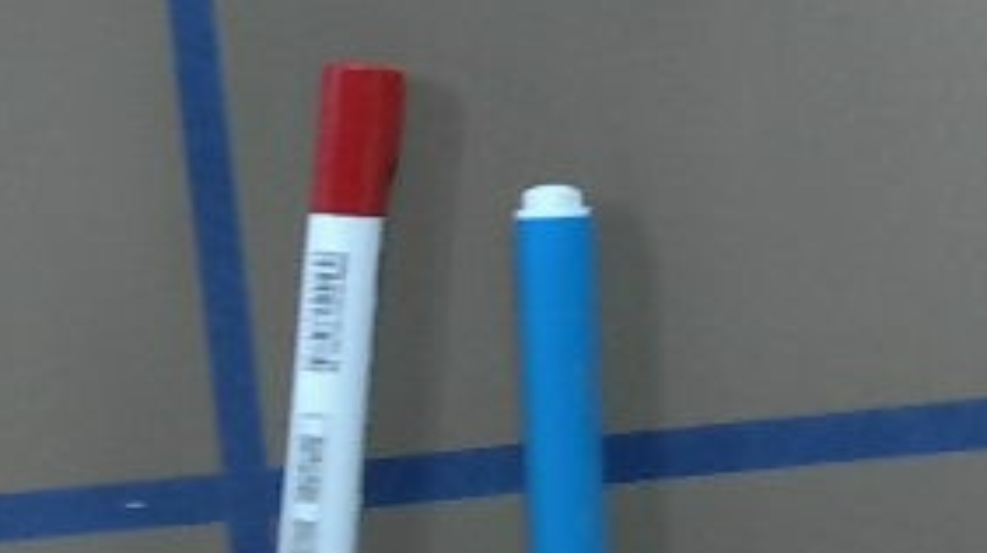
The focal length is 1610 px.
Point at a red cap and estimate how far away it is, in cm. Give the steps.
Pixel: (358, 127)
Edge pixels: (351, 215), (366, 65)
Span in the image = √((366 − 351)² + (215 − 65)²) = 151 px
Actual span ≈ 3.1 cm
Depth = focal length × actual span / span in the image = 1610 × 3.1 / 151 = 33.1 cm
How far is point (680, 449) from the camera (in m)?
0.329
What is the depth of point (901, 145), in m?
0.327
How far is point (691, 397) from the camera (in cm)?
32.9
